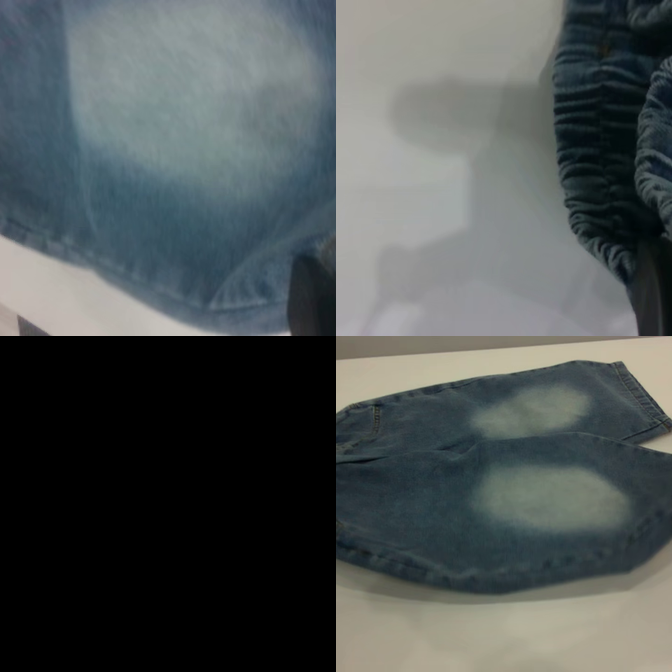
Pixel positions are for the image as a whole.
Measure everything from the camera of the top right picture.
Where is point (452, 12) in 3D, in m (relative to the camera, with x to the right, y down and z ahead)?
(-0.022, -0.068, 0.191)

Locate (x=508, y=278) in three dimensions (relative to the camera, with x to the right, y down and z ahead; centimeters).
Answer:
(0.2, 5.2, 20.2)

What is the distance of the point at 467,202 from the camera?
199 millimetres

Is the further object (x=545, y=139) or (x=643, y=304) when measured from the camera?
(x=545, y=139)

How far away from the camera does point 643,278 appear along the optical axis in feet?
0.364

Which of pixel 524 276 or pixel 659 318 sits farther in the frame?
pixel 524 276

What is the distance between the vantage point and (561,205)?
0.660ft

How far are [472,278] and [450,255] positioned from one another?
0.015m

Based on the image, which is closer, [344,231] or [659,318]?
[659,318]

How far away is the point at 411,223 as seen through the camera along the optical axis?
199mm

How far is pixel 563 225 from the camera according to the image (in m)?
0.202

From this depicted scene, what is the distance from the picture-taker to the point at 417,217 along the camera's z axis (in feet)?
0.654

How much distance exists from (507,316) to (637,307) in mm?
95

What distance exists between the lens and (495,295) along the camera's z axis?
0.201 m

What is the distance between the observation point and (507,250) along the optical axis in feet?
0.657

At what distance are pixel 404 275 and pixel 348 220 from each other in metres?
0.036

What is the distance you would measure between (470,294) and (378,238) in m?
0.050

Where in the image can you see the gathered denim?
[650,139]
